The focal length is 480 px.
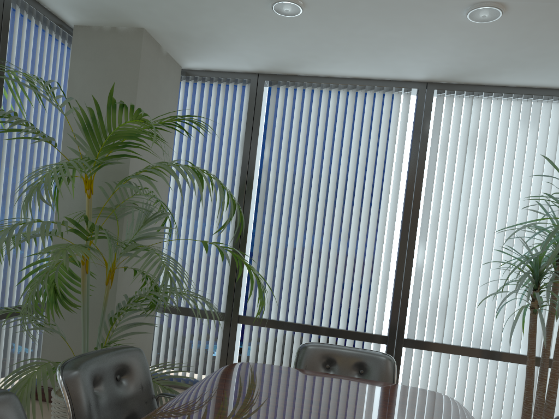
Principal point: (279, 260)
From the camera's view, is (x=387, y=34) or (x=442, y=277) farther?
(x=442, y=277)

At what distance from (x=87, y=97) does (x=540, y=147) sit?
3807 millimetres

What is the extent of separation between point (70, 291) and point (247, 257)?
1.58 m

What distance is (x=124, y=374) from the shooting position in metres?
2.45

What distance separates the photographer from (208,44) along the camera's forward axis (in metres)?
3.93

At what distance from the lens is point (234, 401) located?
7.17 feet

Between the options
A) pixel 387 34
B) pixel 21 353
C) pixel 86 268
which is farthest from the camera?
pixel 21 353

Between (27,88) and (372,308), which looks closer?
(27,88)

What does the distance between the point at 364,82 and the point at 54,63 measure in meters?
2.64

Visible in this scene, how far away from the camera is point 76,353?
153 inches

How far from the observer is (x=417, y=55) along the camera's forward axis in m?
3.69

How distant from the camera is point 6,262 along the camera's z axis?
3707 millimetres

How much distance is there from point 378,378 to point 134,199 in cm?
236

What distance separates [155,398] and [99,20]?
9.55 feet

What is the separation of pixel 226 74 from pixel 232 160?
0.79 m

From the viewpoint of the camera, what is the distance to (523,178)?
4194 mm

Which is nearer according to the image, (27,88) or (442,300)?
(27,88)

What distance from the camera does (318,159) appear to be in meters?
4.48

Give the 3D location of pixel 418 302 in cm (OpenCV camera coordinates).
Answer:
(125, 38, 432)

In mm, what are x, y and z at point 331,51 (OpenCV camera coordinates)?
(405, -1648, 3782)

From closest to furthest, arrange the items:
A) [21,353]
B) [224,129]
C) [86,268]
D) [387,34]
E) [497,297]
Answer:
[86,268]
[387,34]
[21,353]
[497,297]
[224,129]

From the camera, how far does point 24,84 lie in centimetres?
295

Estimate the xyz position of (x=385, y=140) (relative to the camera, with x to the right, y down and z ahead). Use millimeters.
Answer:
(957, -1089, 4359)
